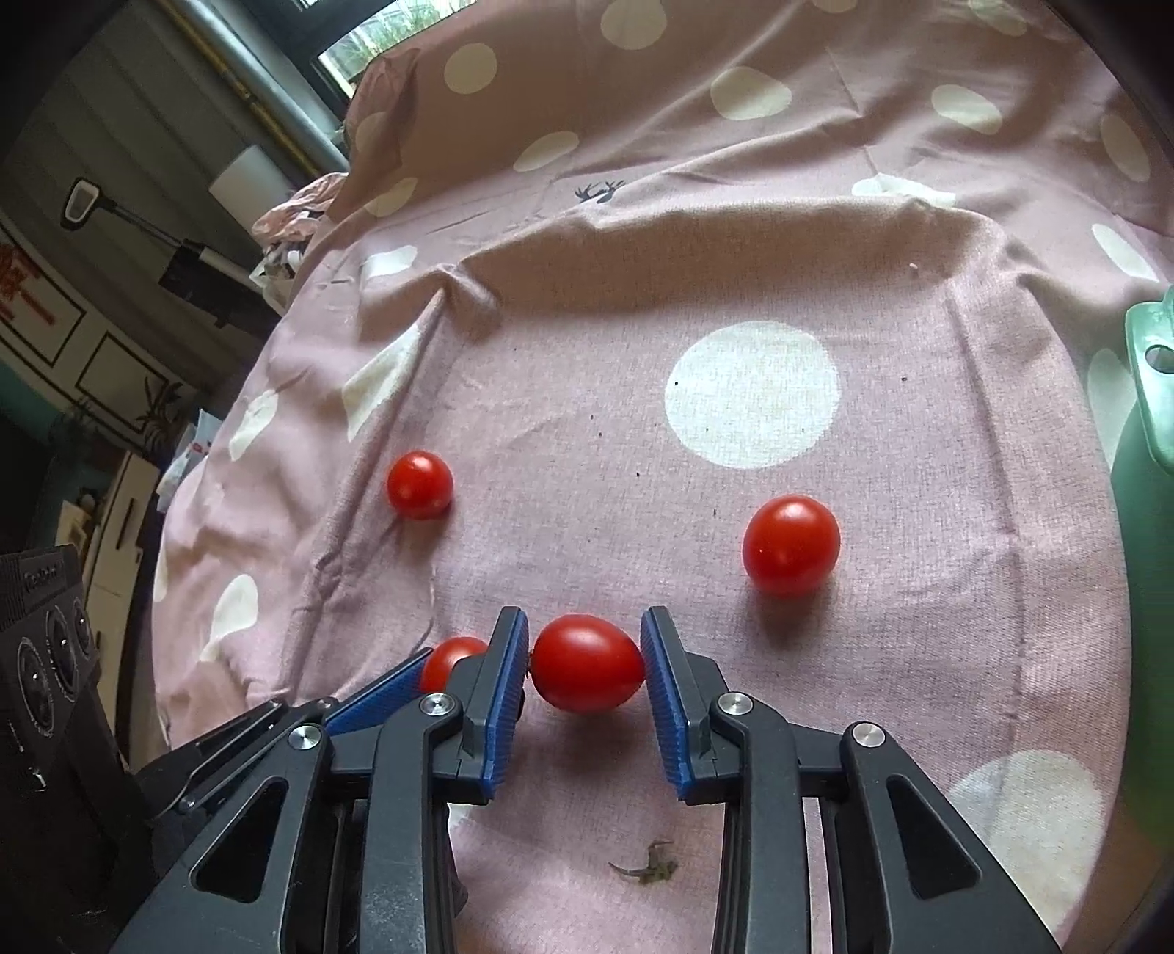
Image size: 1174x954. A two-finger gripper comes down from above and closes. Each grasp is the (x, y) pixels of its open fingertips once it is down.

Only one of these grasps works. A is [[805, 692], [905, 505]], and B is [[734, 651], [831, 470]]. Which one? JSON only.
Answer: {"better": "B", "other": "misses"}

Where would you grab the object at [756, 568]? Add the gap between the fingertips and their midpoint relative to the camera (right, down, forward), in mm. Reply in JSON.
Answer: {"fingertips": [[708, 547], [869, 566]], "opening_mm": 50, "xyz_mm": [59, 16, 122]}

